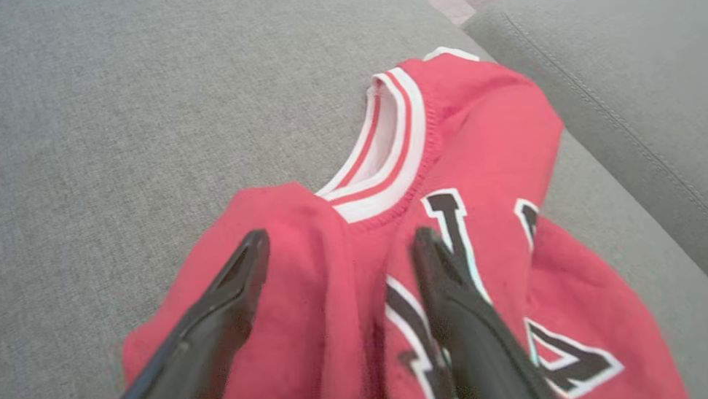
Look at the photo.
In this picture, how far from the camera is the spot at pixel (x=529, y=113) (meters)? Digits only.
0.169

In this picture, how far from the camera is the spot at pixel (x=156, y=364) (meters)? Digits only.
0.062

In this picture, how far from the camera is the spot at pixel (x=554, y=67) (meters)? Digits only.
0.416

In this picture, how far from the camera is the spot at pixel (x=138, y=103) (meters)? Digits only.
0.181

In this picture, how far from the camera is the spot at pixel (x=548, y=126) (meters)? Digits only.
0.166

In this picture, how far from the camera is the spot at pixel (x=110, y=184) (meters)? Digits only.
0.156

